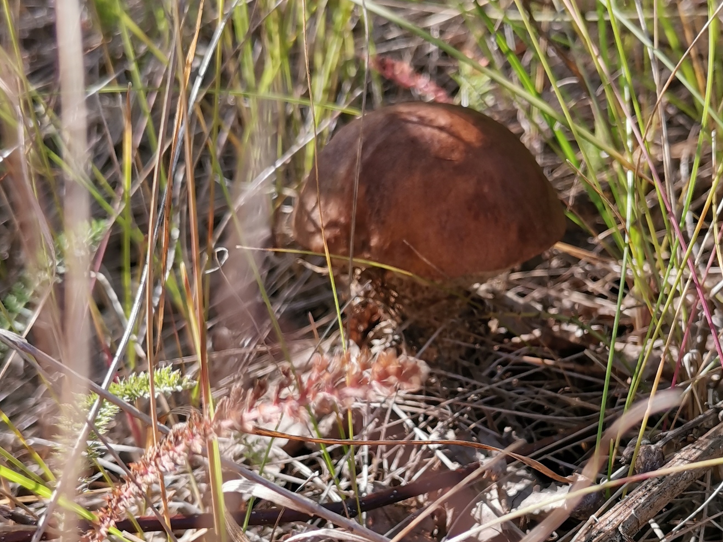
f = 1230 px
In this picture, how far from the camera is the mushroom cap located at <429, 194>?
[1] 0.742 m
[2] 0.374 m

[2] 0.374 m

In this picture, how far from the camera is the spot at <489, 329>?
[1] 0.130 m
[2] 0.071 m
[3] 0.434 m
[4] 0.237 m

[3] 0.434 m

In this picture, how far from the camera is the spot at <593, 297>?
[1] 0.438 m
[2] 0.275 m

[1] 0.438 m

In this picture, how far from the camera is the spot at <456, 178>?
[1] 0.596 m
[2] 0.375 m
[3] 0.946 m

[2] 0.375 m

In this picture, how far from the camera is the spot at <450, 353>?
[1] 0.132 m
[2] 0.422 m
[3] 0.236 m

[2] 0.422 m

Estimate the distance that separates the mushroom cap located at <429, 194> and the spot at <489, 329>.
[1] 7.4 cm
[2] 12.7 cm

[1] 7.4 cm

